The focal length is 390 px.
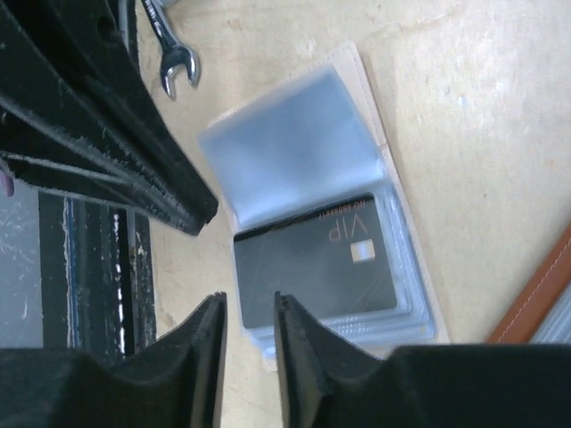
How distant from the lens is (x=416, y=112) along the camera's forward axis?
0.631 feet

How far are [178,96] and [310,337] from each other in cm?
22.6

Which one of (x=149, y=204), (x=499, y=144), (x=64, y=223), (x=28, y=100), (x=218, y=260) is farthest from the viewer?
(x=64, y=223)

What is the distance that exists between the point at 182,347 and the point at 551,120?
16.9 centimetres

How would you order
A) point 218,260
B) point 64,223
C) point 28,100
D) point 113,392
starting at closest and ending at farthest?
point 113,392 → point 28,100 → point 218,260 → point 64,223

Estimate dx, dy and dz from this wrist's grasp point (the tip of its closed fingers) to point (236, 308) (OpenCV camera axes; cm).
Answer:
(-1.7, 2.3, 9.9)

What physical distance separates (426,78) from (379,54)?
2.8 centimetres

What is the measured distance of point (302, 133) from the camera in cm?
19.1

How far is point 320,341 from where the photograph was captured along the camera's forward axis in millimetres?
92

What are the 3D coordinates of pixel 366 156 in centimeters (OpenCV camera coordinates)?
(3.8, -2.7, 18.7)

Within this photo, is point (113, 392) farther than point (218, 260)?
No

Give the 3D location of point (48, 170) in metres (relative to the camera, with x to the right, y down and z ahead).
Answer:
(-0.097, -0.018, 0.150)

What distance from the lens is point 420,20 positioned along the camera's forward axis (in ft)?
0.63

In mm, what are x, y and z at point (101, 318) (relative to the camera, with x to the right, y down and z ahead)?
(-152, 86, 305)

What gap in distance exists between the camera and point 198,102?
0.863 feet

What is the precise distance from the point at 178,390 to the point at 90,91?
0.10 metres

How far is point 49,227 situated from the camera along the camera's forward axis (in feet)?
1.12

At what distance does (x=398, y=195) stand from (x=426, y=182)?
15 mm

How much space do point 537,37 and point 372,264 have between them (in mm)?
117

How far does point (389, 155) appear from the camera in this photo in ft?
0.63

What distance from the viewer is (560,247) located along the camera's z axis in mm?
157

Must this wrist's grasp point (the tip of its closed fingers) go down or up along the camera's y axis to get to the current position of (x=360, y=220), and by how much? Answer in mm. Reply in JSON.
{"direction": "up", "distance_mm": 34}

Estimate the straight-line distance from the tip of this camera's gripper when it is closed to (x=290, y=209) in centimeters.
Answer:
7.8

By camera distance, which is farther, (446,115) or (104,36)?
(446,115)

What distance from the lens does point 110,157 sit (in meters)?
0.12

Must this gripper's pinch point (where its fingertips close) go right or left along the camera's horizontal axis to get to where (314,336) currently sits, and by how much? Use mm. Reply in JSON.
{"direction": "right", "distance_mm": 21}

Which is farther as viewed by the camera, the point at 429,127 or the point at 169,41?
the point at 169,41
